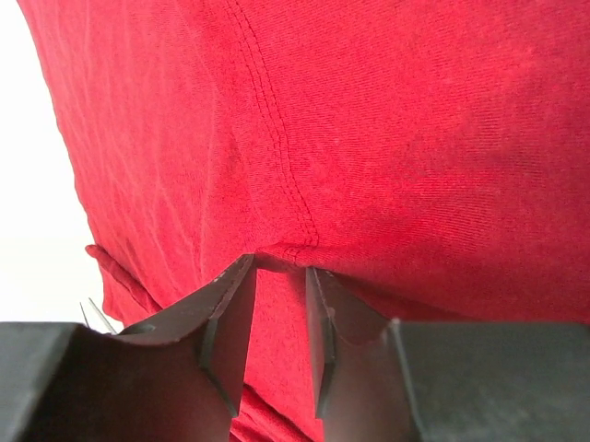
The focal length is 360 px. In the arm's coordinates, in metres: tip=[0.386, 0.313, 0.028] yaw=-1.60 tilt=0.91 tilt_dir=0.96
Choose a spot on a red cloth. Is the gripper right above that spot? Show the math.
Red cloth: pixel (396, 146)
Going straight down, the gripper lands at: (290, 261)
Error right in the picture ~ 0.041 m
Error up in the picture ~ 0.055 m
Picture right, in the arm's axes = (cos(yaw), sin(yaw)) = (cos(-1.60), sin(-1.60)) = (-0.029, -1.000)
Picture up, in the arm's axes = (-sin(yaw), cos(yaw)) = (1.000, -0.029)
Move = error right * picture right + error up * picture up = 0.041 * (-0.029, -1.000) + 0.055 * (1.000, -0.029) = (0.054, -0.043) m
Target = tip + move = (0.386, 0.313) + (0.054, -0.043) = (0.440, 0.270) m
Length of the move = sqrt(0.054**2 + (-0.043)**2) = 0.069 m
Lined up (within 0.02 m)? 0.069 >= 0.02, so no
